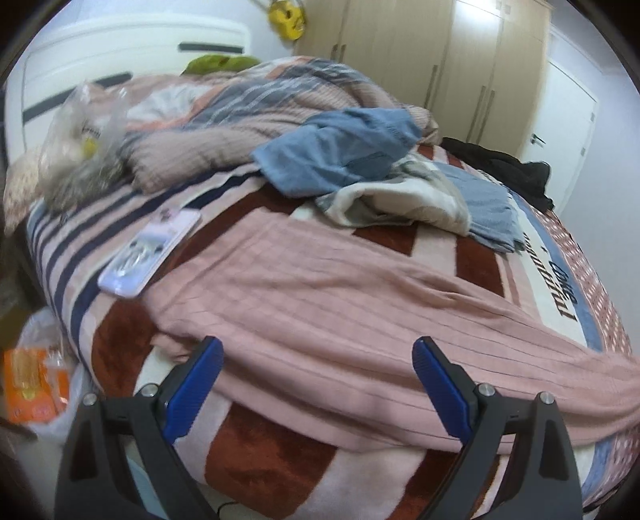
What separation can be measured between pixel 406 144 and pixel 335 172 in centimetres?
10.7

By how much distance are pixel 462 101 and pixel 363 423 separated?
216.6 cm

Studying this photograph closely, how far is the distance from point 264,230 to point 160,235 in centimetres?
12.8

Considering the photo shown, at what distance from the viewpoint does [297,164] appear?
0.298 meters

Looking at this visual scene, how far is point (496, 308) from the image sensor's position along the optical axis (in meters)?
0.197

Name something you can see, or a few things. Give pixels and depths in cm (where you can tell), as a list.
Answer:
- blue garment [340, 160]: 30.7 cm
- phone case [148, 252]: 22.0 cm
- blanket [260, 452]: 11.9 cm
- pants [360, 304]: 20.1 cm
- beige wardrobe [420, 52]

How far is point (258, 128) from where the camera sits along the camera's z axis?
460 mm

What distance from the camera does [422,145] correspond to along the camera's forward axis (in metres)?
0.930

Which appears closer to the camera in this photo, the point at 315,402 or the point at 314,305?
the point at 315,402

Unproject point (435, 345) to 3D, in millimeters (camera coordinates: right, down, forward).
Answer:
(53, 34, 98)

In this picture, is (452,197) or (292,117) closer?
(452,197)

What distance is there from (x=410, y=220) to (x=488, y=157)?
0.962 m

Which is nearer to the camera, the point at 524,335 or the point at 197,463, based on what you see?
the point at 197,463

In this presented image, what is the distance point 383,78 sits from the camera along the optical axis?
147.2 centimetres

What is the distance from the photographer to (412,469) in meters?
0.112

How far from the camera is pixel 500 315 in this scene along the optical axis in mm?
195

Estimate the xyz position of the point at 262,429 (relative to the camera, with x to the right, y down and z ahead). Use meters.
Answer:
(-0.035, 0.101, 0.130)

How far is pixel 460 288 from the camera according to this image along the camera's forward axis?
21.3 cm
